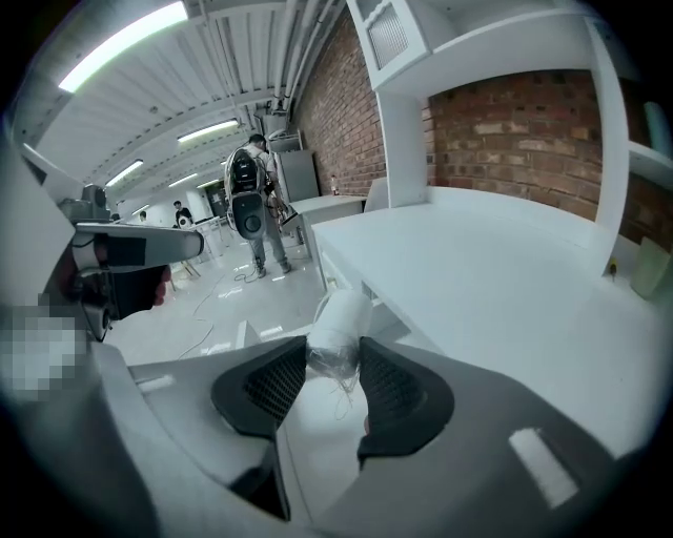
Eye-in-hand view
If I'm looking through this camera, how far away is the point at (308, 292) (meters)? about 1.52 metres
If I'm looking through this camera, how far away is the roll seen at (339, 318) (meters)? about 0.12 metres
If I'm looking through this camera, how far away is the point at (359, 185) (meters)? about 1.44 metres
